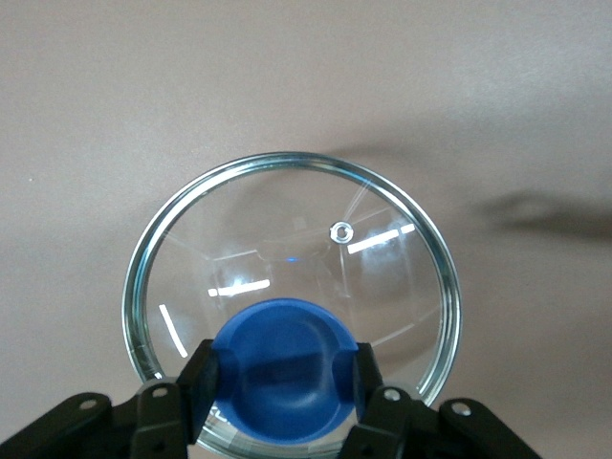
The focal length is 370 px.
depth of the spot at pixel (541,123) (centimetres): 27.1
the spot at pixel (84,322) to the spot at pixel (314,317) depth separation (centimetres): 15.1
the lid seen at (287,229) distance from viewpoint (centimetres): 28.2
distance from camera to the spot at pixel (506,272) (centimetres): 29.3
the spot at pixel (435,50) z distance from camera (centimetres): 26.0
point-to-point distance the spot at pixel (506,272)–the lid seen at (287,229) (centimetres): 17.7
